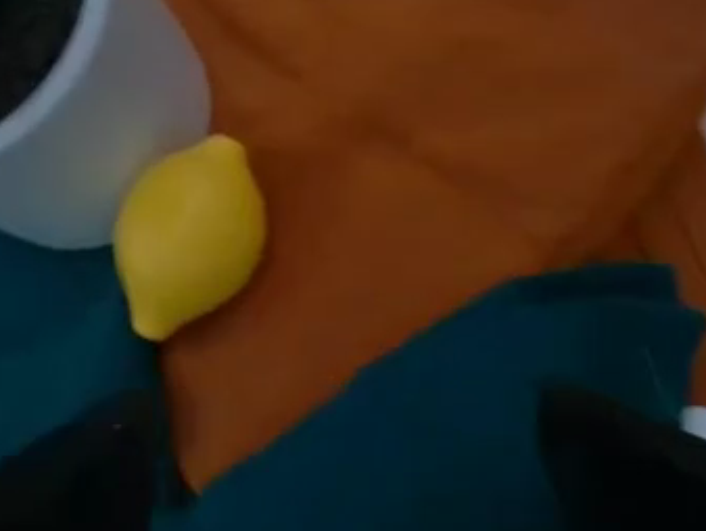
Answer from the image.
Q1. Verify: TCP axis passes within 5 centimetres of the white pot near (36, 109).
A1. No

Q2. Verify: TCP axis passes within 2 centimetres of the yellow lemon near (191, 237).
A2. No

Q3. Along the approach axis only, how far from the fingertips to the yellow lemon near (191, 237)? Write numbers in words.
A3. Nine centimetres

